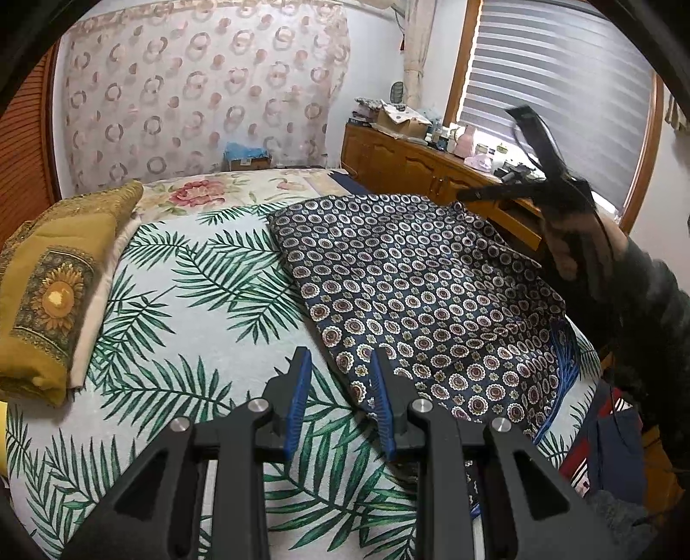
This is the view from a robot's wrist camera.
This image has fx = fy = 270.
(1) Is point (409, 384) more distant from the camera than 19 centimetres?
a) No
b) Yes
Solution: a)
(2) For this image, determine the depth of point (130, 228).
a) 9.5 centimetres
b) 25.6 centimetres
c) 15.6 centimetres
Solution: b)
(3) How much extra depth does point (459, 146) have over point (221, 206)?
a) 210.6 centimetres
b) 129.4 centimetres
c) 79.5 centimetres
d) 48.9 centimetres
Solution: d)
